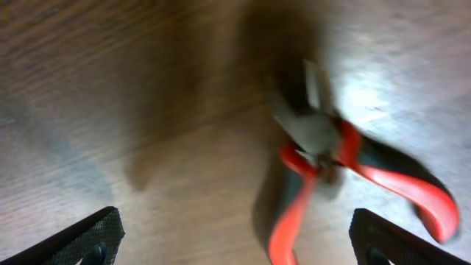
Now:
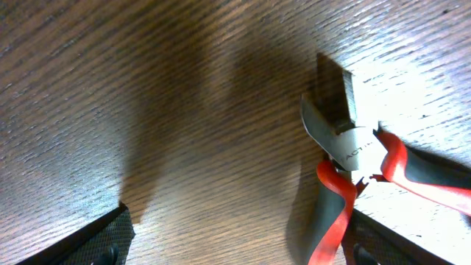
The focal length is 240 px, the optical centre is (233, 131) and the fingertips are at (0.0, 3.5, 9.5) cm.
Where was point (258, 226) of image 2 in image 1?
[228, 205]
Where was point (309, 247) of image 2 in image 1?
[271, 224]
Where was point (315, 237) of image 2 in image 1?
[276, 214]
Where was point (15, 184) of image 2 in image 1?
out of view
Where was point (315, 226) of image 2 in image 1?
[277, 205]
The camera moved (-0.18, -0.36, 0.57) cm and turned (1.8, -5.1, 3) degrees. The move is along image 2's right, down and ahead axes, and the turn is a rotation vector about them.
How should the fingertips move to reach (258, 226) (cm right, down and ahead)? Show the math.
In image 1: (228, 205)
Lens distortion: small
With the camera's turn undone = (228, 205) rotated by (-1.8, 5.1, -3) degrees = (254, 213)
Parallax in y = 213 - 226 = -13 px
Pixels from centre = 213 - 131 = 82 px
Depth = (focal length × move down - pixels from centre × move ahead) / parallax = (240 × (-0.36) - 82 × 0.57) / (-13) = (-86.4 - 46.74) / (-13) = -133.14 / (-13) = 10.2 cm
Right of the camera = (x - centre x) × depth / focal length = (258 - 233) × 10.2 / 240 = 1.1 cm
Down from the camera = (y - centre y) × depth / focal length = (226 - 131) × 10.2 / 240 = 4.0 cm
From the fingertips = (right, down, depth) - fingertips = (1.1, 4.0, 10.2) - (0.0, 3.5, 9.5) = (1.1, 0.5, 0.7) cm
Is that point where the fingertips would close? yes
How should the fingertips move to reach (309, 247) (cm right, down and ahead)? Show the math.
In image 1: (271, 224)
Lens distortion: small
With the camera's turn undone = (271, 224) rotated by (-1.8, 5.1, -3) degrees = (299, 232)
Parallax in y = 232 - 247 = -15 px
Pixels from centre = 232 - 131 = 101 px
Depth = (focal length × move down - pixels from centre × move ahead) / parallax = (240 × (-0.36) - 101 × 0.57) / (-15) = (-86.4 - 57.57) / (-15) = -143.97 / (-15) = 9.6 cm
Right of the camera = (x - centre x) × depth / focal length = (309 - 233) × 9.6 / 240 = 3.0 cm
Down from the camera = (y - centre y) × depth / focal length = (247 - 131) × 9.6 / 240 = 4.6 cm
From the fingertips = (right, down, depth) - fingertips = (3.0, 4.6, 9.6) - (0.0, 3.5, 9.5) = (3.0, 1.1, 0.1) cm
Is that point where the fingertips would close? maybe
